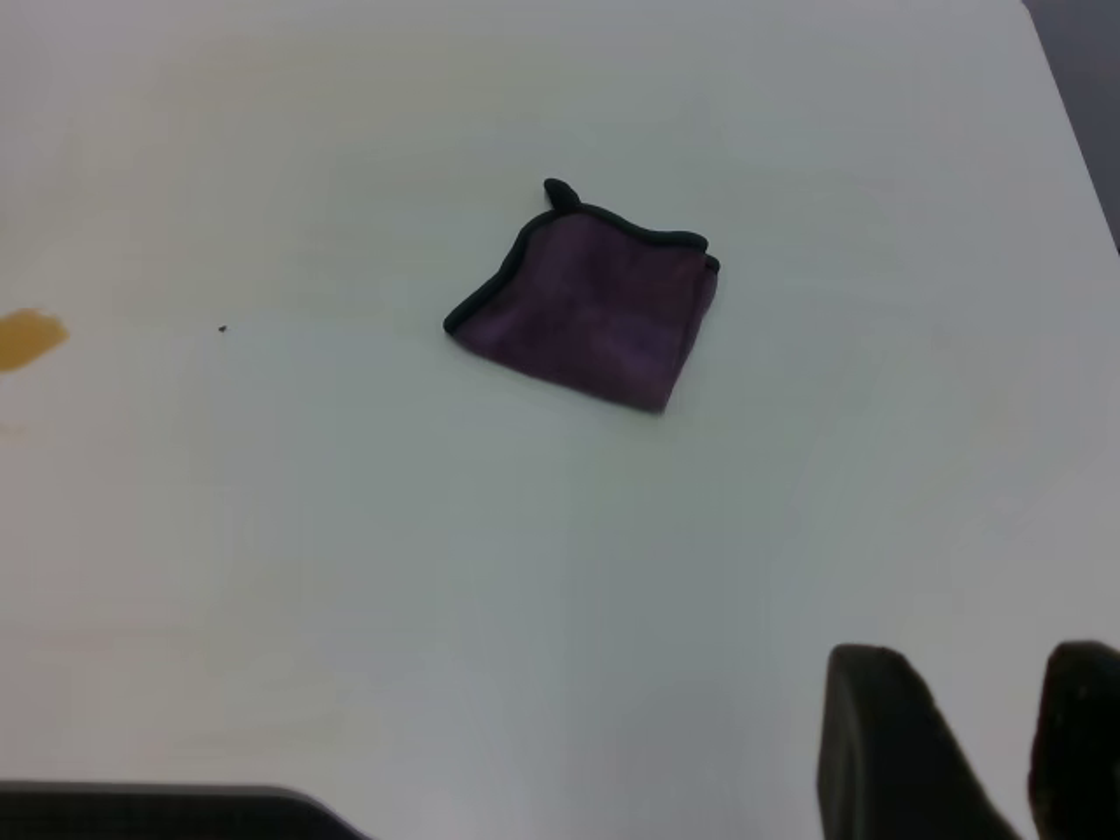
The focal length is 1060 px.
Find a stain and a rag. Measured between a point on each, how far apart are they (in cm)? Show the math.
Stain: pixel (28, 335), depth ≈ 57.7 cm
Rag: pixel (594, 317), depth ≈ 58.0 cm
Offset in the image plane ≈ 30.4 cm
Depth offset = 58.0 − 57.7 = 0.3 cm
Straight-line distance = √(offset in the image plane² + depth offset²) = √(30.4² + 0.3²) = 30.4 cm
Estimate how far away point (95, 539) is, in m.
0.52
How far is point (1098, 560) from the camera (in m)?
0.53
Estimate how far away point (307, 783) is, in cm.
45.8
